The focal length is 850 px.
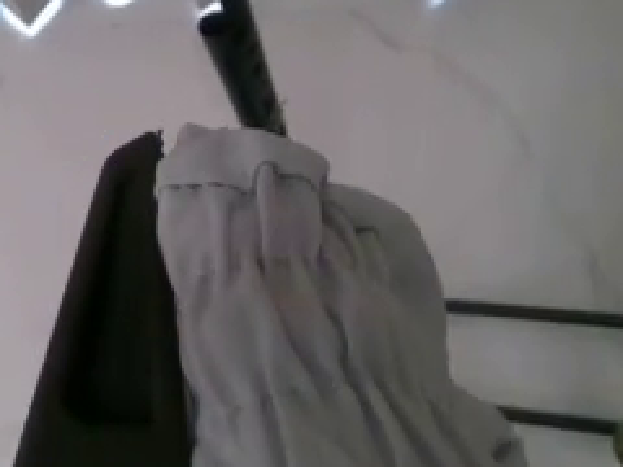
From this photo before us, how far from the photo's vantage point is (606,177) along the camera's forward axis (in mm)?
1325

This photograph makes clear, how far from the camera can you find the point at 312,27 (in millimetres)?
1499

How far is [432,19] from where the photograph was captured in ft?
4.831

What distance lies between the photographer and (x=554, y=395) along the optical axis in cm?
120.5

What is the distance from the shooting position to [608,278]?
126.2 cm

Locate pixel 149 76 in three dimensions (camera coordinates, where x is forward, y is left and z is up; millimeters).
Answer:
(1504, 294, 285)

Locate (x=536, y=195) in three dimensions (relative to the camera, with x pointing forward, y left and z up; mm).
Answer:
(1325, -309, 56)

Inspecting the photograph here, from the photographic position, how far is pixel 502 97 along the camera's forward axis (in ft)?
4.593

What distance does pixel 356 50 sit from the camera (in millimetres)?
1468

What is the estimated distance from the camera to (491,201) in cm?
133.2

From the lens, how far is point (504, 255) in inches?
50.89

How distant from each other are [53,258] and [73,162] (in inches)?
7.44

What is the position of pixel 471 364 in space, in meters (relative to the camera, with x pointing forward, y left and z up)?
(1.236, -0.203, -0.176)
